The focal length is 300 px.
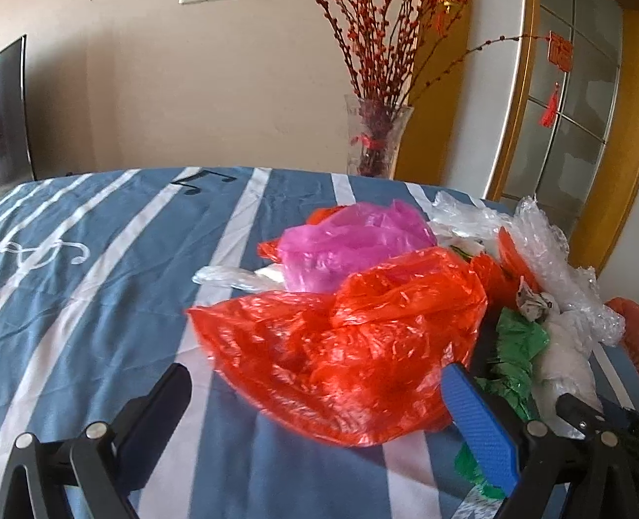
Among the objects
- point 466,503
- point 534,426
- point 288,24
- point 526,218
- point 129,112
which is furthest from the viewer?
point 129,112

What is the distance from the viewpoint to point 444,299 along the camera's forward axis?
0.144 m

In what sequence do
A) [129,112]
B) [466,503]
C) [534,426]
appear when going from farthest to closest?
[129,112] > [466,503] > [534,426]

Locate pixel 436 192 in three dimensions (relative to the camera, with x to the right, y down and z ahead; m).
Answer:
(0.210, -0.124, 0.510)

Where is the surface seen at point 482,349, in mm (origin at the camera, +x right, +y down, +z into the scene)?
(127, 68, 203)

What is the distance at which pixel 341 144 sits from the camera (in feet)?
2.810

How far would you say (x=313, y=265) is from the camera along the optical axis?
206mm

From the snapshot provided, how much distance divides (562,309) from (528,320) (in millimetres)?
59

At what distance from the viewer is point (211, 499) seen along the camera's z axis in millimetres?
108

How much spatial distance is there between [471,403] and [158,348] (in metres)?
0.192

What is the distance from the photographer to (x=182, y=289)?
235mm

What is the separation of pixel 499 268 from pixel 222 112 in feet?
2.761

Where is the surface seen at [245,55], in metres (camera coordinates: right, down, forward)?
(-0.201, -0.576, 0.688)

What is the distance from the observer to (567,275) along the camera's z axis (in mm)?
231

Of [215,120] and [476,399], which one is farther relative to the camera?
[215,120]

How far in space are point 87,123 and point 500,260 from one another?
1.175 metres

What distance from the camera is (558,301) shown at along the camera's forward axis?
0.205m

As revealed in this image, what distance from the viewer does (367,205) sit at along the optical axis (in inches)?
9.84

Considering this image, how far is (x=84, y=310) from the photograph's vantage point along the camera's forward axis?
0.198m

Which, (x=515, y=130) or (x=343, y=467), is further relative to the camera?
(x=515, y=130)

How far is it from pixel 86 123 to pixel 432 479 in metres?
1.213

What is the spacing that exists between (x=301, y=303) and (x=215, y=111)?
32.23 inches
